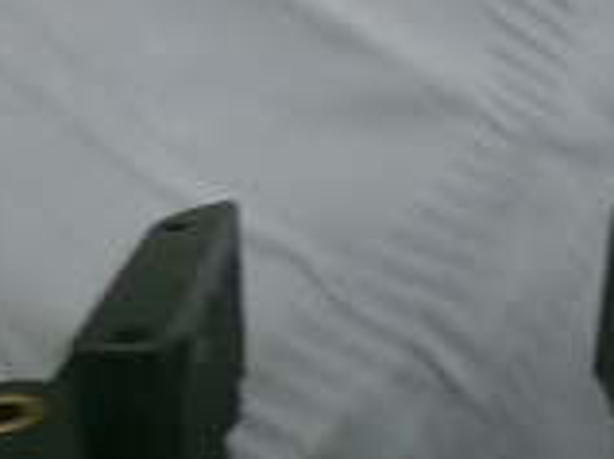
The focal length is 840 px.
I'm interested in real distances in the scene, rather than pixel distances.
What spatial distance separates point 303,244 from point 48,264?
0.05 metres

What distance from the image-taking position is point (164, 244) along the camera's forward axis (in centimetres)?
9.8

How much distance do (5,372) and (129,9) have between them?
3.86 inches

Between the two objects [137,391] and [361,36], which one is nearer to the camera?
[137,391]

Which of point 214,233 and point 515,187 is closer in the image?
point 214,233

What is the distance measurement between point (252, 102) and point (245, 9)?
29mm

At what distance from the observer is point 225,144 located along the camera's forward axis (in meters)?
0.18

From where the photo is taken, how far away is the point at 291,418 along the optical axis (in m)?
0.14

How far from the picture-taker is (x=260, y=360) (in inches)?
5.81

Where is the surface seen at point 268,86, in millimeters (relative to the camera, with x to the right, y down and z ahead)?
(-8, -31, 191)

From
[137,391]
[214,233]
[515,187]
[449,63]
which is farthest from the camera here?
[449,63]

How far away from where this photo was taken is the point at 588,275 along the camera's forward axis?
0.15 m

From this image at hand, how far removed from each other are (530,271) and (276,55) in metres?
0.08

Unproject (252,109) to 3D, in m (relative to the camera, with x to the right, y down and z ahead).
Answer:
(-0.011, -0.026, 0.187)

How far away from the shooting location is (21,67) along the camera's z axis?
0.19m

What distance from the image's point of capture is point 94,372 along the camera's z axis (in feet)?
0.25

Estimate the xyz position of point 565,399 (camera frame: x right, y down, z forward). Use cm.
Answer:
(4.3, 2.8, 13.3)

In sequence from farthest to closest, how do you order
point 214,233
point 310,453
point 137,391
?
point 310,453, point 214,233, point 137,391

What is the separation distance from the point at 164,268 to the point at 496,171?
97mm

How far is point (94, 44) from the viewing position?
0.20 metres

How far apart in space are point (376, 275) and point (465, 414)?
0.04 m

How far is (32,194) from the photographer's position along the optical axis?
173 mm

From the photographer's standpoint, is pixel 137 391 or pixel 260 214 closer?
pixel 137 391
